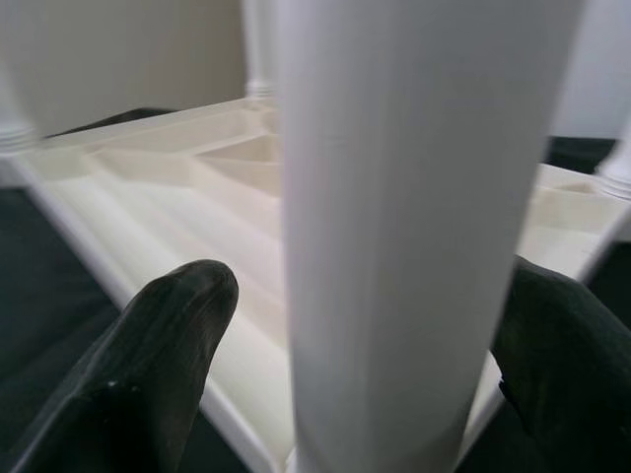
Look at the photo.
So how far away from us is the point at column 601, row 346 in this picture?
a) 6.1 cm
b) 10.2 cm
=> a
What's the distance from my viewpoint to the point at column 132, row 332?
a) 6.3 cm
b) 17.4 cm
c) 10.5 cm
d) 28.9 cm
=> a
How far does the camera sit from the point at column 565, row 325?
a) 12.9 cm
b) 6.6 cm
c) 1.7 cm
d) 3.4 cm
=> b
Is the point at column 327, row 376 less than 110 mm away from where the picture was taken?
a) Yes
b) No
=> a
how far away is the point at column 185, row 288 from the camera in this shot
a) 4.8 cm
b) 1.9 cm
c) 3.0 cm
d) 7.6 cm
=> d
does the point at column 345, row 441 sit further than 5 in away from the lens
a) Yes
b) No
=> b
